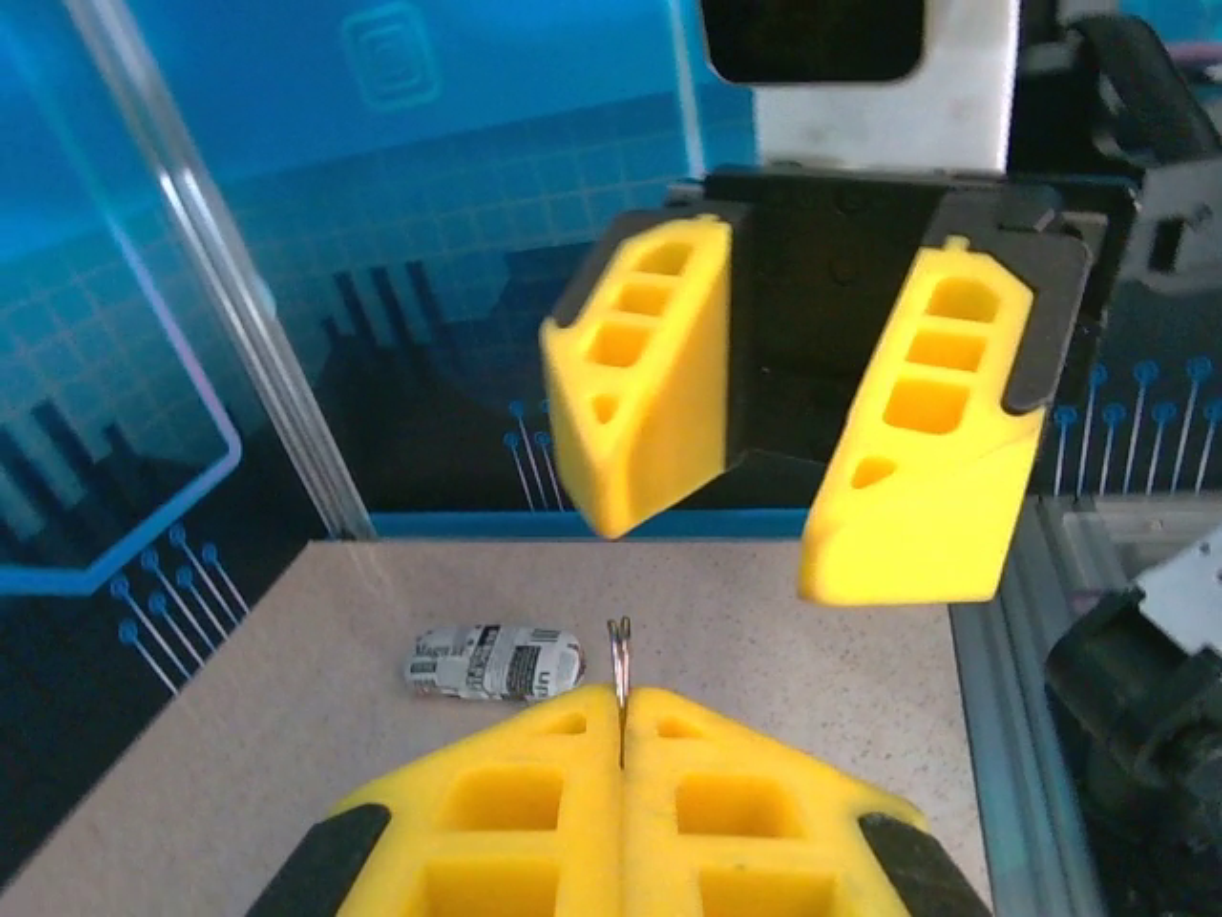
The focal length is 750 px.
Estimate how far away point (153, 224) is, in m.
0.708
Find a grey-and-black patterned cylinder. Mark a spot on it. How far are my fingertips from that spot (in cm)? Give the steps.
Where the fingertips would meet: at (621, 730), depth ≈ 9.3 cm
Grey-and-black patterned cylinder: at (491, 661), depth ≈ 61.5 cm
Forward = object depth - fingertip depth = 61.5 - 9.3 = 52.2 cm
Right of the fingertips ≈ -10.0 cm
Down from the fingertips ≈ 13.5 cm
Distance = √(forward² + right² + down²) = √(52.2² + (-10.0)² + 13.5²) = 54.8 cm
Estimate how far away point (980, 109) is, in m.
0.144
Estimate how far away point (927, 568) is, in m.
0.106
